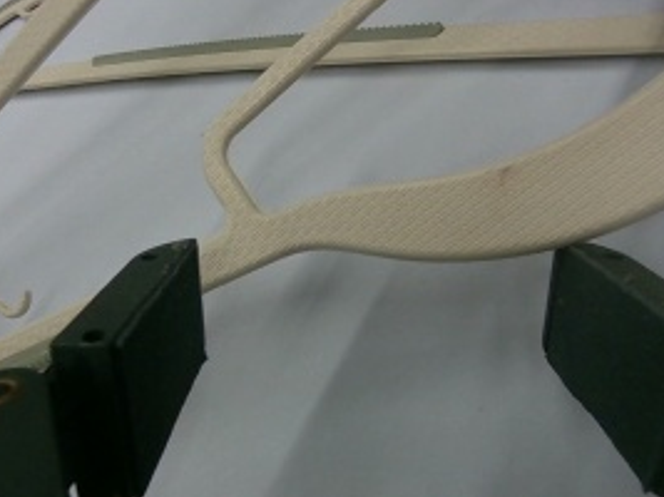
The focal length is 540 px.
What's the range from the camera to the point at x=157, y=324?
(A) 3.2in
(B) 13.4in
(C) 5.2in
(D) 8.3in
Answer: (A)
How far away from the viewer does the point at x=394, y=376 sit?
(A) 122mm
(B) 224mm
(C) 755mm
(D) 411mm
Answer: (A)
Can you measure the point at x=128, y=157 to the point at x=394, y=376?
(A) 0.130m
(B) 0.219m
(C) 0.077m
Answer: (A)
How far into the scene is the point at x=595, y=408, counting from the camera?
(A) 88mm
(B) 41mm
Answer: (A)
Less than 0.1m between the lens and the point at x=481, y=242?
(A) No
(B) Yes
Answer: (B)
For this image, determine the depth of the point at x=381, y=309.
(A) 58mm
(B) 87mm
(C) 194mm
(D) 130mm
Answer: (D)
